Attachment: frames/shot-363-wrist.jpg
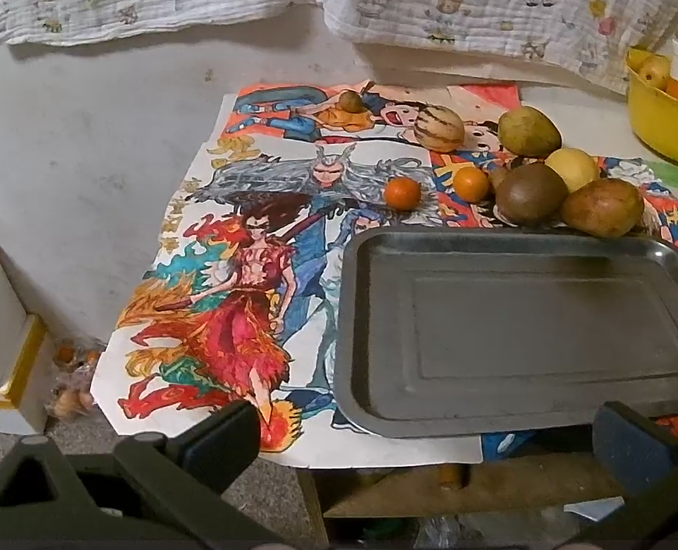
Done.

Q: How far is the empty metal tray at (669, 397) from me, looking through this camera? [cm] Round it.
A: 30 centimeters
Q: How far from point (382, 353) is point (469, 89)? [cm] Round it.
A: 45 centimeters
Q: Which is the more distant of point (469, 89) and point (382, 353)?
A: point (469, 89)
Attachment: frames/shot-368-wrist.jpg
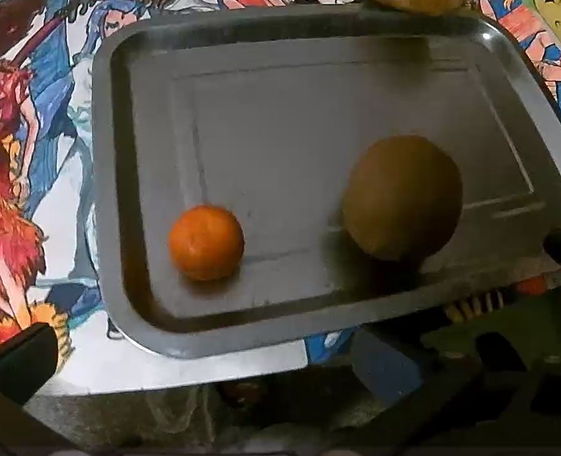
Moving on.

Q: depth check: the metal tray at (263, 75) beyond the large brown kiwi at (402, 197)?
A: yep
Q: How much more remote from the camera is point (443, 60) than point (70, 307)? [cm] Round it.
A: 10 centimeters
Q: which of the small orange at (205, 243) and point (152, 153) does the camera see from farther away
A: point (152, 153)
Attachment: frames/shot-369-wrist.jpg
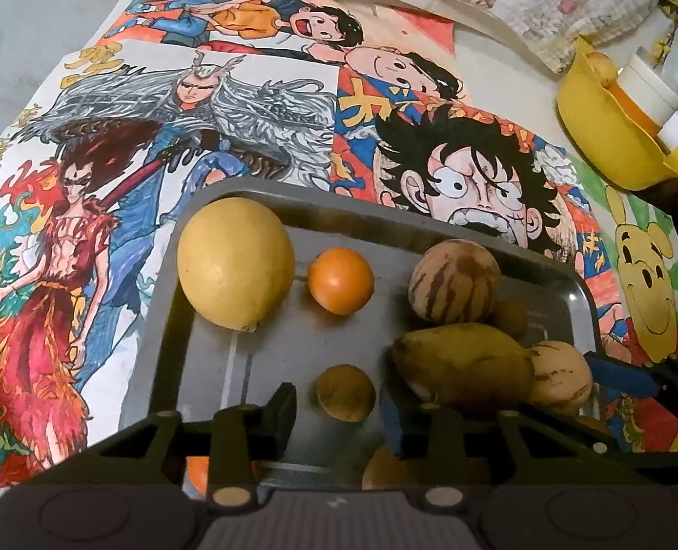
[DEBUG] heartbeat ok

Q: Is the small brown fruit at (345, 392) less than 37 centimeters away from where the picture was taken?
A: yep
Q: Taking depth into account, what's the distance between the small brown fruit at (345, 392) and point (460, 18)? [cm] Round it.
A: 43 centimeters
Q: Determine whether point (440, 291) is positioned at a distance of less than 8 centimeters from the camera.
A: nope
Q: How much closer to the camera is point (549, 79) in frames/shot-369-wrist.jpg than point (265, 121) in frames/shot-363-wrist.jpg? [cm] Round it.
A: 20 centimeters
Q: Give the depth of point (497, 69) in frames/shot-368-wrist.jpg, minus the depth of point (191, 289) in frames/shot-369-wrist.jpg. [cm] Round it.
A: 16 centimeters
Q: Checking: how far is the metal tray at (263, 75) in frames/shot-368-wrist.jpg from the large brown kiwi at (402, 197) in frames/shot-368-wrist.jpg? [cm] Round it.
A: 13 centimeters
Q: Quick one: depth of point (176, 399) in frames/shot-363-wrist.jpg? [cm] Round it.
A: 31 centimeters
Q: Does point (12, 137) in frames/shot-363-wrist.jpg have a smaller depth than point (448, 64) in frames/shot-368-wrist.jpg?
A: nope
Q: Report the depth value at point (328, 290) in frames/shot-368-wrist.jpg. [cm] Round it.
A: 22 centimeters
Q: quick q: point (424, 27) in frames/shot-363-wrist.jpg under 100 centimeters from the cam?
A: yep
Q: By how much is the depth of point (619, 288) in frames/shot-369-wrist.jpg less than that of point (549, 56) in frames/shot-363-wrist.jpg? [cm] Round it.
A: 32 centimeters
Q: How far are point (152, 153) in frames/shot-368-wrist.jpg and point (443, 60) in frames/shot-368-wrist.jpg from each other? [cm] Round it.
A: 21 centimeters
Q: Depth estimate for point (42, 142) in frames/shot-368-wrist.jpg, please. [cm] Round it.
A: 24 centimeters
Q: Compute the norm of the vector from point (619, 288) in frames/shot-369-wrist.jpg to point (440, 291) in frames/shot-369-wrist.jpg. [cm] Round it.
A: 24 centimeters
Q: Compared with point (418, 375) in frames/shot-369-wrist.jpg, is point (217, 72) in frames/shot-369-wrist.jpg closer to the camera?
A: nope
